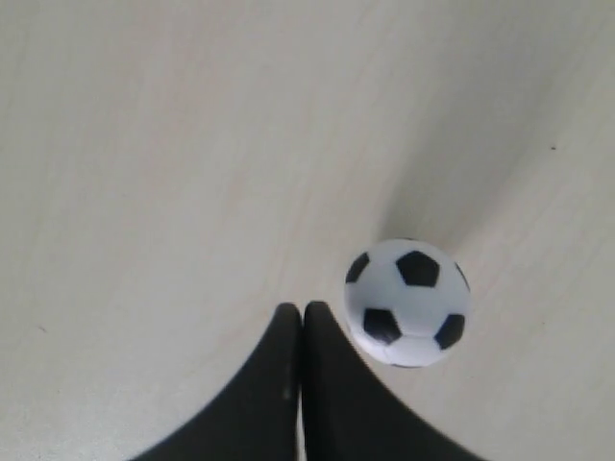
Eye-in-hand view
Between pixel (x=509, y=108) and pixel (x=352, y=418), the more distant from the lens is pixel (x=509, y=108).
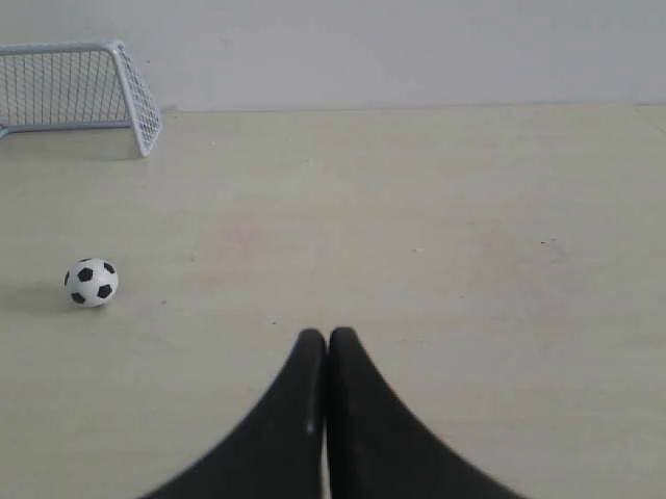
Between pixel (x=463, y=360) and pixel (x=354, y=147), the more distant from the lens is pixel (x=354, y=147).
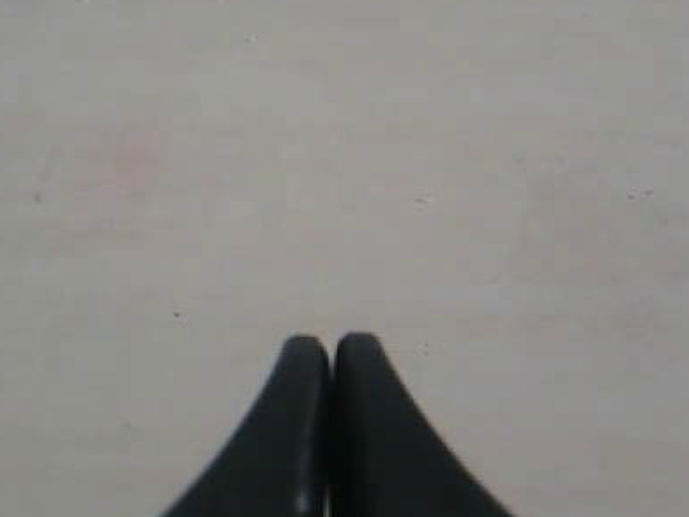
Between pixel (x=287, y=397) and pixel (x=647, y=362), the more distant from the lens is pixel (x=647, y=362).
